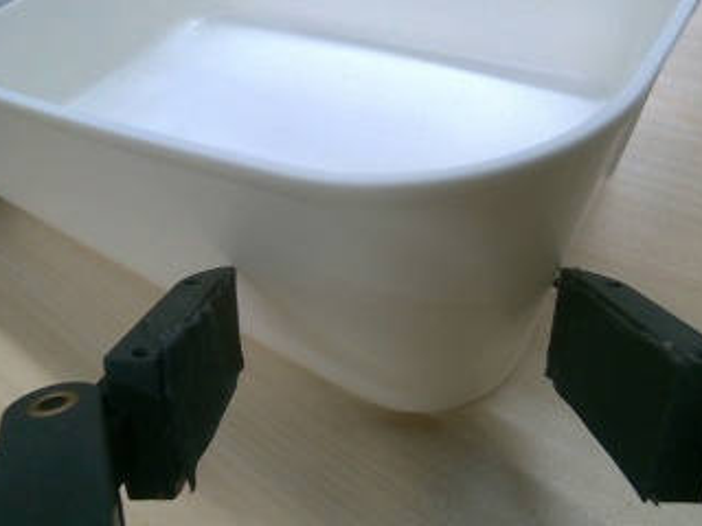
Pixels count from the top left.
distant one of the spot at [299, 367], the spot at [95, 277] = The spot at [95, 277]
depth reading for the spot at [584, 373] = 85 mm
line length the spot at [95, 277] to the spot at [299, 367] = 94 mm
the spot at [273, 382] distance from viewpoint = 148 mm
the spot at [455, 470] range from camera = 127 mm
the spot at [654, 415] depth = 68 mm
